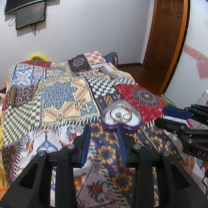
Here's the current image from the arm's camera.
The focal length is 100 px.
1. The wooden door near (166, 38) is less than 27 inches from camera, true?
no
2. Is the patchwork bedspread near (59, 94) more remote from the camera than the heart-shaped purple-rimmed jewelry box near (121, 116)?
yes
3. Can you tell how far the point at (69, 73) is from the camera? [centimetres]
56.1 centimetres
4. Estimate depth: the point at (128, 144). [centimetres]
8.3 centimetres
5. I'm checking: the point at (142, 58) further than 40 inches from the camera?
yes
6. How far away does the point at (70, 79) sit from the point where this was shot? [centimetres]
36.8 centimetres
